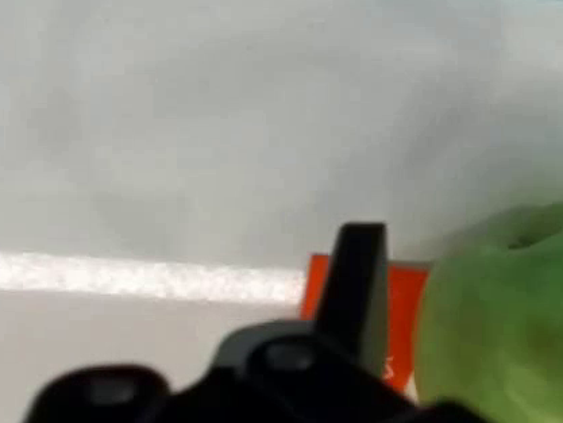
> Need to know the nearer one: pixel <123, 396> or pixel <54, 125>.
pixel <123, 396>
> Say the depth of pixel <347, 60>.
about 9.4 inches
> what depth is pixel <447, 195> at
about 9.8 inches
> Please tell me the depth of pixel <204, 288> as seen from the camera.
about 10.2 inches
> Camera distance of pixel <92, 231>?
about 10.0 inches
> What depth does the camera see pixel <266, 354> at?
about 4.6 inches
